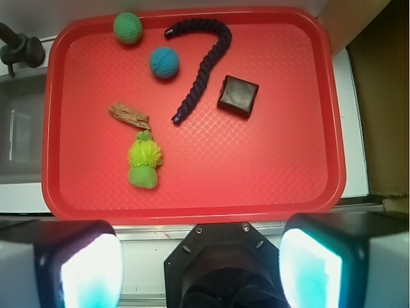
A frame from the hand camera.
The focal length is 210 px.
how wide would u say the ball at (164, 62) is
(A) 0.027 m
(B) 0.057 m
(C) 0.039 m
C
What distance is the ball at (164, 62) from the camera at?
(A) 0.147 m
(B) 0.268 m
B
How much distance separates the camera from the tray at (308, 192)?
(A) 0.161 m
(B) 0.278 m
(C) 0.093 m
B
Could you work out the distance between the tray at (308, 192) and the ball at (164, 62)?
(A) 0.992 m
(B) 0.501 m
(C) 0.253 m
(D) 1.964 m
C
